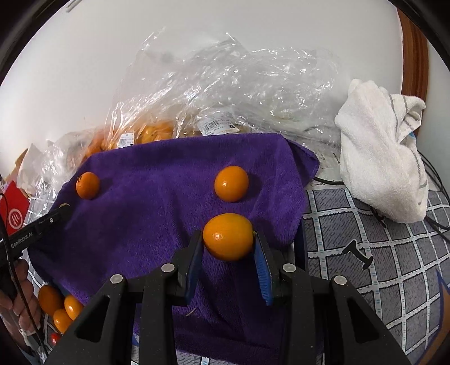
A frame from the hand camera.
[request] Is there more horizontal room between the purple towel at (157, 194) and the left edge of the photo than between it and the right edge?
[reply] no
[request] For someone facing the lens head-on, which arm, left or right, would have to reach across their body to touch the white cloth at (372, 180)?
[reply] right
